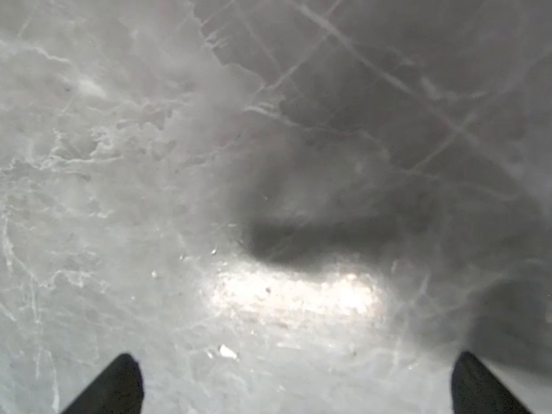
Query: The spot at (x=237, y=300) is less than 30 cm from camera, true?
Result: Yes
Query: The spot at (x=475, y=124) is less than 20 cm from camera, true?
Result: Yes
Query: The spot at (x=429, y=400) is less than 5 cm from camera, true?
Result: No
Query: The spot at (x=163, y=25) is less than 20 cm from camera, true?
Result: Yes
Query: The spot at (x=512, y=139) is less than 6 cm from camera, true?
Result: No
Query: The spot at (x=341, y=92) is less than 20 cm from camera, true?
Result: Yes
